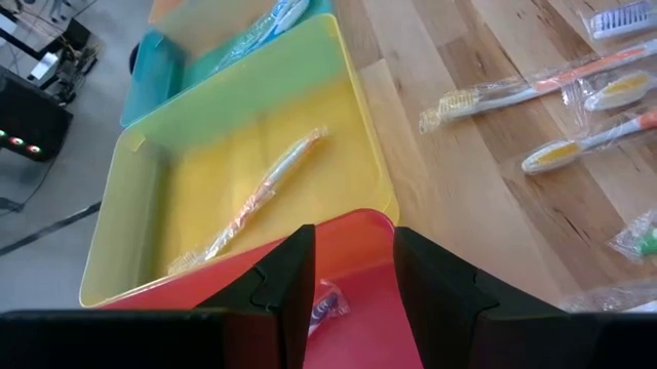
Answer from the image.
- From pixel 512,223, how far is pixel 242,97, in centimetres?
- Approximately 26.4 cm.
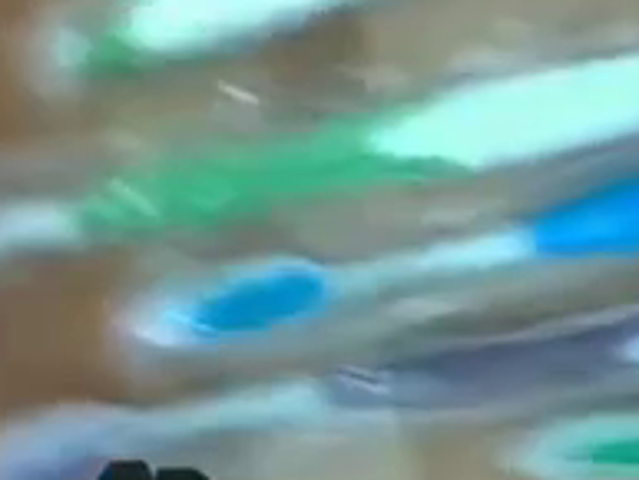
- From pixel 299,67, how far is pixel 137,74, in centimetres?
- Approximately 2.6 cm.
